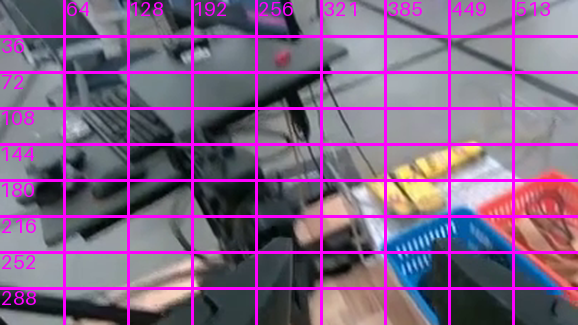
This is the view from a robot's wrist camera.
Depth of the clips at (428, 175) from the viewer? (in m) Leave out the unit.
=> 0.66
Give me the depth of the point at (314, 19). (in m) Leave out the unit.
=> 4.72
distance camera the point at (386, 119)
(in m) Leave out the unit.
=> 2.80
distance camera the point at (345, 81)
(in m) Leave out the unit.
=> 3.39
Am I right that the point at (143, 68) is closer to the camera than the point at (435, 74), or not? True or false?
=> true
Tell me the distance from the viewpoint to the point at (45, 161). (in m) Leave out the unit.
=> 1.11
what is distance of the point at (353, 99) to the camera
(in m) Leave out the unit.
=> 3.12
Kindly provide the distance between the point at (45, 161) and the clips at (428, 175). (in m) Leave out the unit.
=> 0.89
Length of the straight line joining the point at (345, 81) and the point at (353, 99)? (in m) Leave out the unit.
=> 0.32
